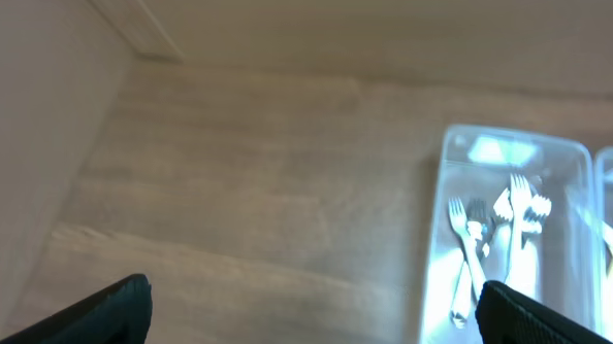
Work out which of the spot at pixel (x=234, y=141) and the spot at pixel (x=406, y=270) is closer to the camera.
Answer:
the spot at pixel (x=406, y=270)
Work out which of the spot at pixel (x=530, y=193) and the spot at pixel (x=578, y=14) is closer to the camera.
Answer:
the spot at pixel (x=578, y=14)
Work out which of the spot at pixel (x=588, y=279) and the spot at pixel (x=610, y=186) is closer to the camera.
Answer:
the spot at pixel (x=588, y=279)
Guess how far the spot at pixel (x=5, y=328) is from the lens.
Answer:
55.8 cm
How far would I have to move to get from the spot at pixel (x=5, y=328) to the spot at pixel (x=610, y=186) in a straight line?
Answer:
98.1 cm
